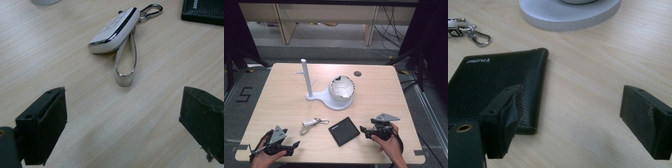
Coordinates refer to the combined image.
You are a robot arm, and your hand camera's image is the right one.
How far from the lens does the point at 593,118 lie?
0.147 metres

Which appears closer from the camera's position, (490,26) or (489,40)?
(489,40)

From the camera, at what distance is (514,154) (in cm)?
13.6

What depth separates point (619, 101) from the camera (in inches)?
6.05

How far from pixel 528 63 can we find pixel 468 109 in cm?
7.7

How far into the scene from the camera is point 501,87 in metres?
0.161

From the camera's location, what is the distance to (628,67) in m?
0.175

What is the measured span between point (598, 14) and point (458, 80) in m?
0.199

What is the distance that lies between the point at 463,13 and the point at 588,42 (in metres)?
0.246

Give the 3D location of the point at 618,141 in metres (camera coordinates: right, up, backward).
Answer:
(0.051, -0.050, -0.133)

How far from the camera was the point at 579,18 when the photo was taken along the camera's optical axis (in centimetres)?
21.3

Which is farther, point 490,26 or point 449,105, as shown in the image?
point 490,26

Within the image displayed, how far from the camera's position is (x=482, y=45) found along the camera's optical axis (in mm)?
221

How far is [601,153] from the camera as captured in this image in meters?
0.129

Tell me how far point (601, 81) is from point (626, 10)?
0.456 ft

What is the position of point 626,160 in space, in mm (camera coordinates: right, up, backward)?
(54, -63, -125)

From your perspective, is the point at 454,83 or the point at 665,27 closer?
the point at 454,83
